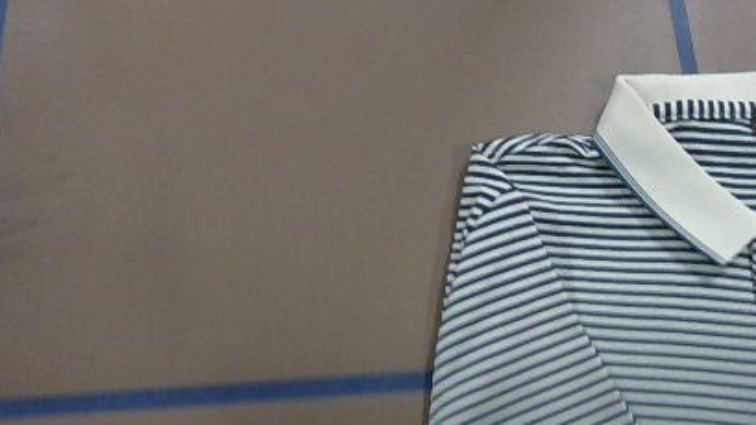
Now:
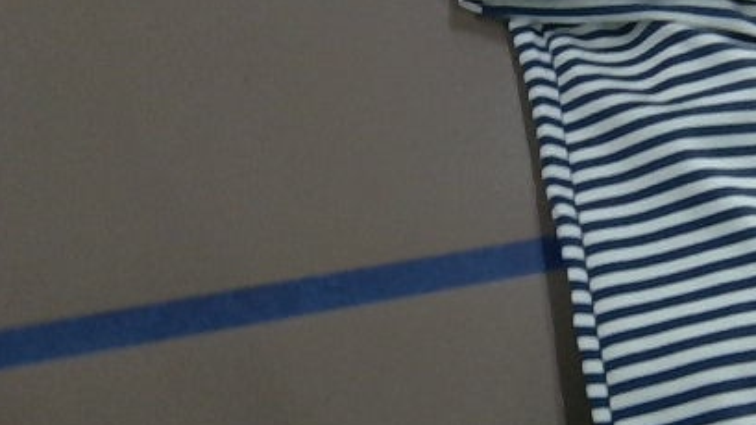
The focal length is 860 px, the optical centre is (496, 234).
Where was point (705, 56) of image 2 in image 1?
[476, 279]
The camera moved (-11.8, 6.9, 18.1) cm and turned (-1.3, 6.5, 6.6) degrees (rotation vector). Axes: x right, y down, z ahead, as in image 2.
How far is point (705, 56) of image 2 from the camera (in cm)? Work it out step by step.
Match in image 1: (476, 279)
Lens distortion: small
With the camera's turn undone = (476, 279) rotated by (1.3, -6.5, -6.6) degrees = (382, 267)
Shift in x = 382 − 705 = -323 px
Pixels from centre = 382 − 496 = -114 px
Depth = (focal length × move right − pixels from centre × move ahead) / shift = (860 × (-11.8) − (-114) × 18.1) / (-323) = (-10148 − (-2063.4)) / (-323) = -8084.6 / (-323) = 25.0 cm
